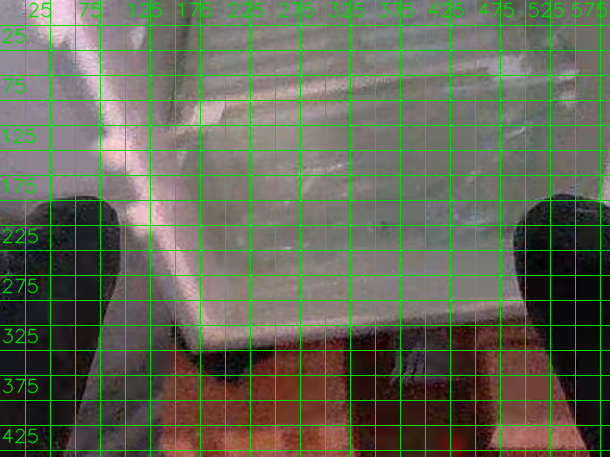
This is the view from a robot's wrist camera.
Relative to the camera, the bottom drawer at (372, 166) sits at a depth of 67.3 cm.
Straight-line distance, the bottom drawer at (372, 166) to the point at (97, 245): 59.3 cm.
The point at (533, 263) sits 9.7 cm from the camera.
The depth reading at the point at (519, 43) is 56.5 cm.
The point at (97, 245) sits 9.3 cm from the camera.
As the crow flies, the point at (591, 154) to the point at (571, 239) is 53.0 cm.
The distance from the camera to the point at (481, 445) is 76.9 cm.
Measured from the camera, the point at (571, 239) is 8.7 cm away.
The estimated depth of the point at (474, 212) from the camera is 72.3 cm.
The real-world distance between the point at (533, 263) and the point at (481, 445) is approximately 73.6 cm.
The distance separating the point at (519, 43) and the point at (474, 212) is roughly 21.5 cm.
